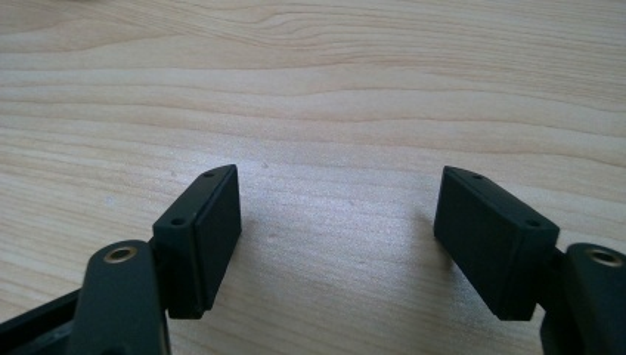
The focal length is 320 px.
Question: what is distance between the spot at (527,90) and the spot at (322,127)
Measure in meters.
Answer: I'd say 0.089 meters.

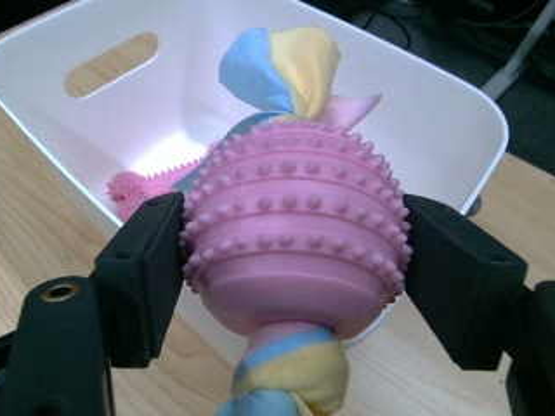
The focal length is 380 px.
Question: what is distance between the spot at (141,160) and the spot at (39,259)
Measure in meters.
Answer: I'd say 0.120 meters.

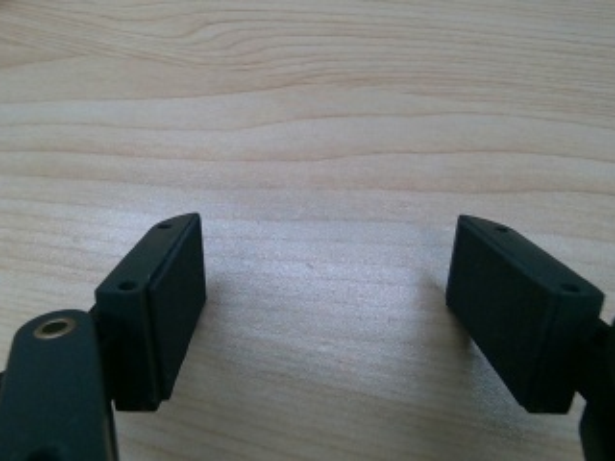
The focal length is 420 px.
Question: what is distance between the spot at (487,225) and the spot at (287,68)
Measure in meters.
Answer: I'd say 0.093 meters.

